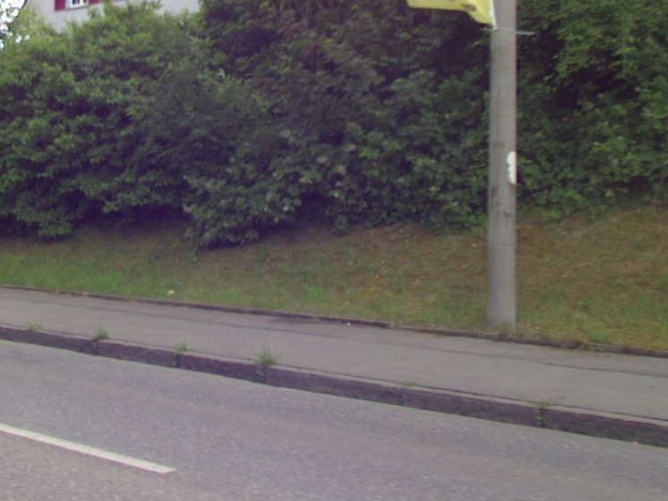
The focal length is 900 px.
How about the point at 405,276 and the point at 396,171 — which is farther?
the point at 396,171

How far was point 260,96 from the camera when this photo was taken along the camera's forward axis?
12.6 m

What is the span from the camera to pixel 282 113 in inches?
552

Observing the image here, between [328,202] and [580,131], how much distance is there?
11.6 feet

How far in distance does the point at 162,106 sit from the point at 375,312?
6172 millimetres

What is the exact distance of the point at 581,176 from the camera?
1213 cm

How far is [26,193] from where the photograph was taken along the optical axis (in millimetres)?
15806

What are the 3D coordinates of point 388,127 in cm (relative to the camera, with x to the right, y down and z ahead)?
(75, -174, 1326)

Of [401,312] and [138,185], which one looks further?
[138,185]

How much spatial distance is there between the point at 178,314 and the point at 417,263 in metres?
3.13

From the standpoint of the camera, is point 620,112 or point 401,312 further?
point 620,112

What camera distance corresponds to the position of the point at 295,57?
46.9 ft

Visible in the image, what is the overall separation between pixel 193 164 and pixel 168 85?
5.80ft

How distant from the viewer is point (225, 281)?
12.7m

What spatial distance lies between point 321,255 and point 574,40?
4.19m

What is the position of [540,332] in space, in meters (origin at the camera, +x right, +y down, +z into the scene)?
(2.02, 0.79, 9.79)

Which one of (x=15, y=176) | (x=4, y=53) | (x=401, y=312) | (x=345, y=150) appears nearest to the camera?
(x=401, y=312)

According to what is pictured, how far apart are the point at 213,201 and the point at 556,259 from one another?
17.3 feet

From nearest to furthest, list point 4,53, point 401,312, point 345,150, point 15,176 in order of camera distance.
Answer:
point 401,312 < point 345,150 < point 15,176 < point 4,53

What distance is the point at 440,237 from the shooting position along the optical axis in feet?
40.9

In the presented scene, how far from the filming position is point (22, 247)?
15983 mm

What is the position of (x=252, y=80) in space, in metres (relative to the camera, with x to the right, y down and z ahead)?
(-1.40, -2.81, 15.21)

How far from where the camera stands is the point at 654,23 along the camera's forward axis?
1108 centimetres
